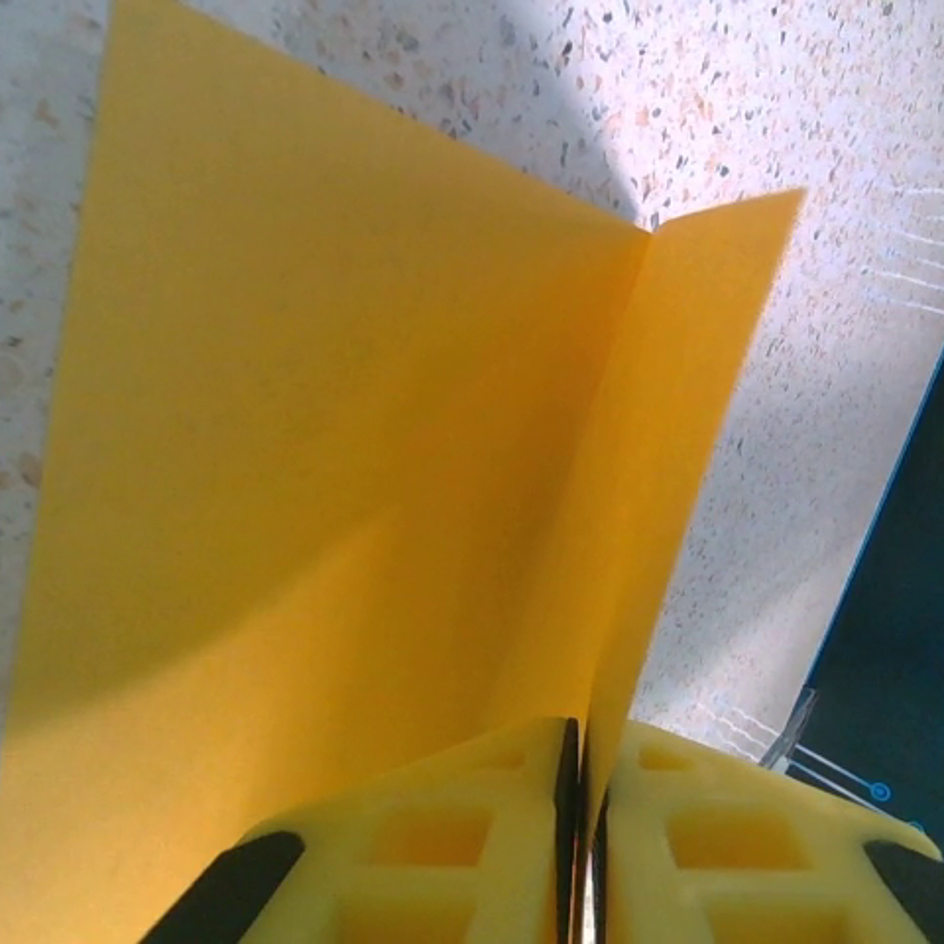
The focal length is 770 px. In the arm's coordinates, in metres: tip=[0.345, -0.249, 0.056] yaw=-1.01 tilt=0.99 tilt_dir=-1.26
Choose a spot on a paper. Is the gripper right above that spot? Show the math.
Paper: at (390, 402)
Going straight down, the gripper lands at: (333, 596)
Offset right in the image ~ 0.017 m
Offset up in the image ~ 0.025 m
Image right, in the arm's axes = (cos(yaw), sin(yaw)) = (cos(-1.01), sin(-1.01)) = (0.532, -0.847)
Image up, in the arm's axes = (-sin(yaw), cos(yaw)) = (0.847, 0.532)
Move = offset right * image right + offset up * image up = 0.017 * (0.532, -0.847) + 0.025 * (0.847, 0.532) = (0.030, -0.001) m
Goal = tip + move = (0.345, -0.249) + (0.030, -0.001) = (0.375, -0.250) m
Length of the move = sqrt(0.030**2 + (-0.001)**2) = 0.030 m
Lined up (within 0.02 m)? 0.030 >= 0.02, so no
